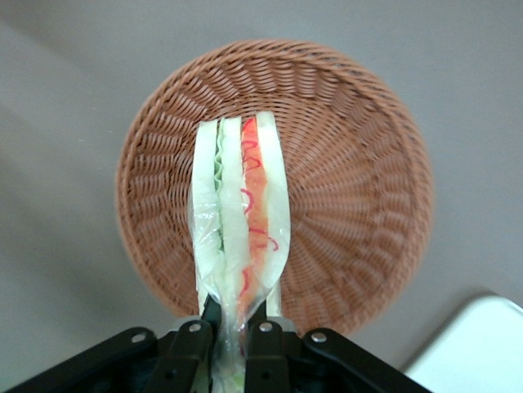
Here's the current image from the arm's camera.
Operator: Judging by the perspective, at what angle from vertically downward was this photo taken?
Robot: 11°
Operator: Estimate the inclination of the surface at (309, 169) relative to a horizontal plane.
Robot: 2°
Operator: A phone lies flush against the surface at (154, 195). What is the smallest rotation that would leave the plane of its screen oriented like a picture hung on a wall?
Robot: 32°
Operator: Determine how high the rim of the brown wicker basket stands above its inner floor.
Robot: 4.5 cm
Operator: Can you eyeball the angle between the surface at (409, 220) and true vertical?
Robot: 28°
